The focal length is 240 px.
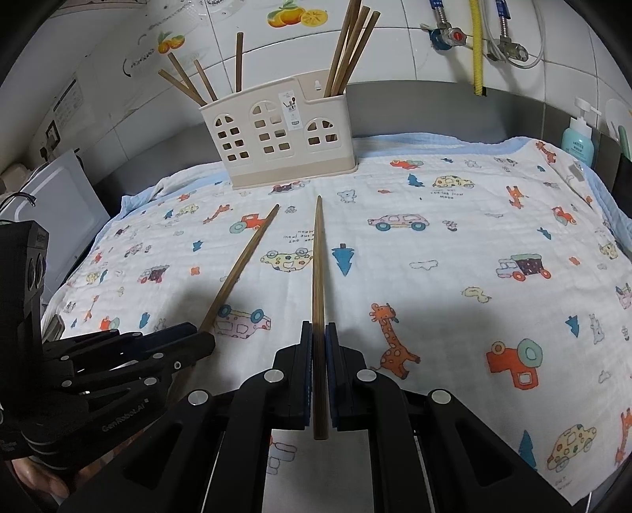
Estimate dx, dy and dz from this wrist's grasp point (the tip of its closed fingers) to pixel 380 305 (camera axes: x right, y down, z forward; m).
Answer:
(0.043, -0.012, 0.029)

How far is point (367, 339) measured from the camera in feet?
0.47

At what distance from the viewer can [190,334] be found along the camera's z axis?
15.8 centimetres

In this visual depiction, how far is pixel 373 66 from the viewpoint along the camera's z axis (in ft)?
0.98

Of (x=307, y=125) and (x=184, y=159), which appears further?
(x=184, y=159)

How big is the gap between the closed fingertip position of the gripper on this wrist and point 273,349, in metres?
0.04

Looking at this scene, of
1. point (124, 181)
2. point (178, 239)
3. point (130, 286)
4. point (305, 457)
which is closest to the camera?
point (305, 457)

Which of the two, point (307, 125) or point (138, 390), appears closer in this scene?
point (138, 390)

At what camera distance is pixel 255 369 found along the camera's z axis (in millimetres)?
144

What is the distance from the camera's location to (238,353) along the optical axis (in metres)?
0.15

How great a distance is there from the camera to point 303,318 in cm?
16.4

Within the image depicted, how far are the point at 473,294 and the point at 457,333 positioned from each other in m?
0.04

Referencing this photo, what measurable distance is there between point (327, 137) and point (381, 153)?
0.11 m

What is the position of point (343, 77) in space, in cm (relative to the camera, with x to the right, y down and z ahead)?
(3.1, -21.3, 20.7)

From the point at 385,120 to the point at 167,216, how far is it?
1.344 feet

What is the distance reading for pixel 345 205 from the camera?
0.25m

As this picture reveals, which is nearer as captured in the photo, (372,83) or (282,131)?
(282,131)

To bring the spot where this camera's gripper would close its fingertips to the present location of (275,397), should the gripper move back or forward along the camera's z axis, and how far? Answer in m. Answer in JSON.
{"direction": "back", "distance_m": 0.057}

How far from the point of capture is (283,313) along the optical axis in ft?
0.56

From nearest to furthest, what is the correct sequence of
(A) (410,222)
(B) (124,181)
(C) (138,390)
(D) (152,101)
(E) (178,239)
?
(C) (138,390) < (A) (410,222) < (E) (178,239) < (D) (152,101) < (B) (124,181)

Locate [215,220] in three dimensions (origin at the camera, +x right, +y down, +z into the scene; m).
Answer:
(-0.130, -0.062, 0.292)

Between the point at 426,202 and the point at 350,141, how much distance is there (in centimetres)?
13.1

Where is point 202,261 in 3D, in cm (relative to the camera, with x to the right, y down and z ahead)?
(-11.9, -0.7, 23.7)

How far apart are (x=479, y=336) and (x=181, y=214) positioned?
0.40 metres

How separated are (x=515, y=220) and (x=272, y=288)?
0.806ft

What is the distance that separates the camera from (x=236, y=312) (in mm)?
180

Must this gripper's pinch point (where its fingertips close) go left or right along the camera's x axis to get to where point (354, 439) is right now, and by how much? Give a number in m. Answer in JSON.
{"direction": "right", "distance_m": 0.020}
